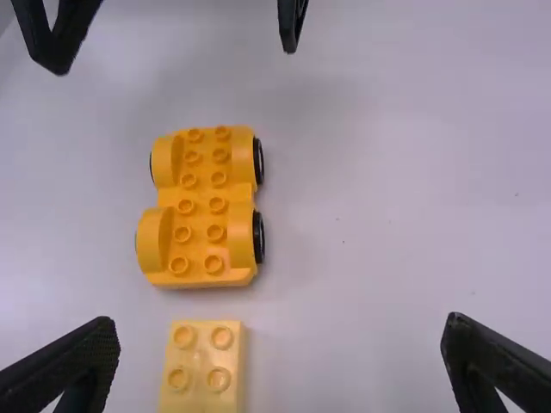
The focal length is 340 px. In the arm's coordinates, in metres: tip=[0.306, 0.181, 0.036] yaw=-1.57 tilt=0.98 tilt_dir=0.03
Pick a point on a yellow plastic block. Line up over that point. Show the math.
Yellow plastic block: pixel (205, 350)
Where the gripper would land: (288, 364)
Offset right in the image ~ -0.036 m
Offset up in the image ~ 0.004 m
Image right, in the arm's axes = (cos(yaw), sin(yaw)) = (cos(-1.57), sin(-1.57)) = (0.001, -1.000)
Image up, in the arm's axes = (-sin(yaw), cos(yaw)) = (1.000, 0.001)
Move = offset right * image right + offset up * image up = -0.036 * (0.001, -1.000) + 0.004 * (1.000, 0.001) = (0.004, 0.036) m
New position = tip + move = (0.306, 0.181) + (0.004, 0.036) = (0.310, 0.217) m
Length of the move = sqrt(0.004**2 + 0.036**2) = 0.036 m
Already lined up (within 0.02 m)? 0.036 >= 0.02, so no
